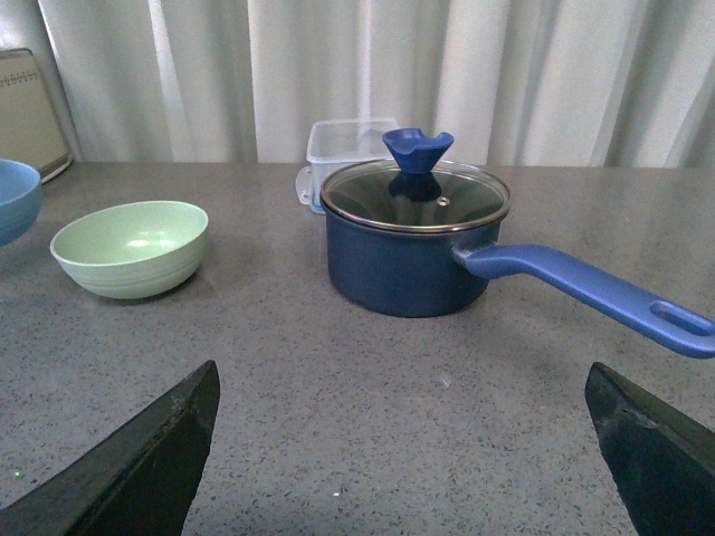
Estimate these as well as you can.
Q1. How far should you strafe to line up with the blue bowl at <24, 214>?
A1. 12.5 inches to the left

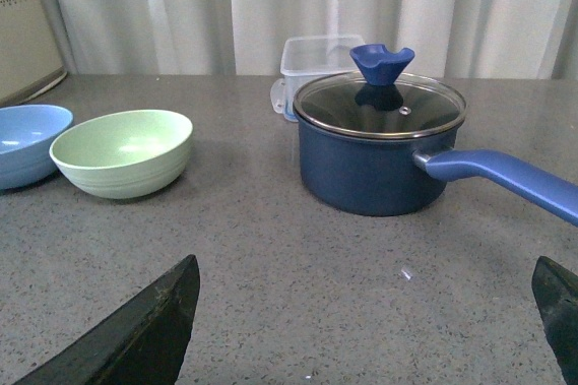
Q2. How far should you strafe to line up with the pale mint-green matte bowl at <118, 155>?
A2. 9.8 inches to the left

